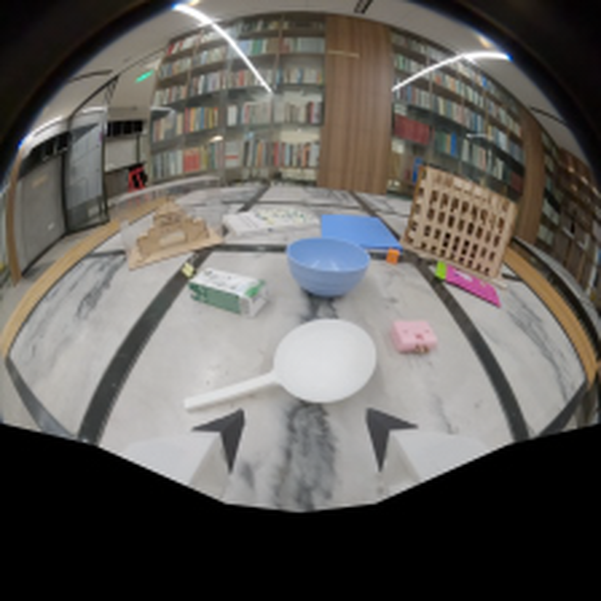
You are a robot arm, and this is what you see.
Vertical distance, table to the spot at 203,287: 0.031m
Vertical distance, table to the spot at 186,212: 0.098m
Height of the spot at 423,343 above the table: 0.018m
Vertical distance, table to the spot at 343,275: 0.065m
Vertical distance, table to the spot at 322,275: 0.064m
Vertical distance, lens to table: 0.233m
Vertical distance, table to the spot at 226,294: 0.031m
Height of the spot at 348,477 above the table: 0.000m
